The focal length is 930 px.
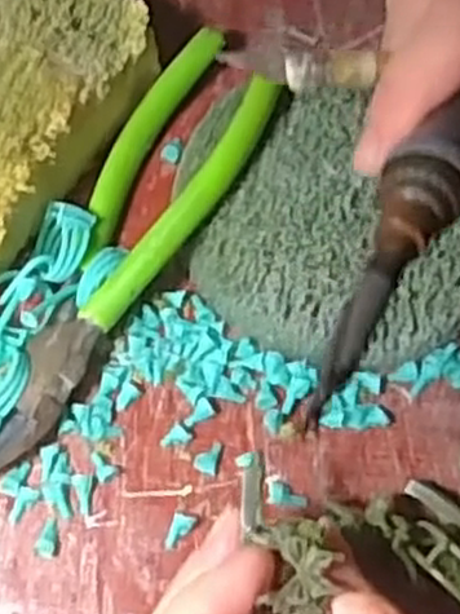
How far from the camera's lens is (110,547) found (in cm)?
26.2

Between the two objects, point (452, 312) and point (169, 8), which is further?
point (169, 8)

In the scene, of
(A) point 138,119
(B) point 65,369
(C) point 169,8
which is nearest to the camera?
(B) point 65,369

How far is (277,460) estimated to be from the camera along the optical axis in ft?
0.90

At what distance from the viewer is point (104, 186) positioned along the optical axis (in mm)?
297

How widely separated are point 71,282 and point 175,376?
0.04m

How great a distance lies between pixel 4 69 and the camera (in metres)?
0.28

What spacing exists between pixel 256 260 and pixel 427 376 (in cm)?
6.3

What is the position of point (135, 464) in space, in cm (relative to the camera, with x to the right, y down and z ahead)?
(-2.8, 4.6, 27.2)

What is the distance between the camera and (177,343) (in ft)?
0.93

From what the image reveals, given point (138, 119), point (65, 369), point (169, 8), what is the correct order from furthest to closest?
point (169, 8) → point (138, 119) → point (65, 369)

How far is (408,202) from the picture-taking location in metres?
0.21

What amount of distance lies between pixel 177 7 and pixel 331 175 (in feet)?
0.34

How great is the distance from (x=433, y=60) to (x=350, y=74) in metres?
0.03

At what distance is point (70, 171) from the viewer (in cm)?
30.7

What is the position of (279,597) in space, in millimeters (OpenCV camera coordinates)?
(11, 63, 207)

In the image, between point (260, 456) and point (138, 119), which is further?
point (138, 119)

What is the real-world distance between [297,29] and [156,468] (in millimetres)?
172

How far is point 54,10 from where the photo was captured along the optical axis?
0.29 m

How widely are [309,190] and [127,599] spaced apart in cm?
13.0

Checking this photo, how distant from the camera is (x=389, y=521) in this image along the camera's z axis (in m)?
0.25

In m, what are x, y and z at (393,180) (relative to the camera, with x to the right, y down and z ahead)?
(0.038, -0.030, 0.219)

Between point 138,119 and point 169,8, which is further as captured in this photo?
point 169,8
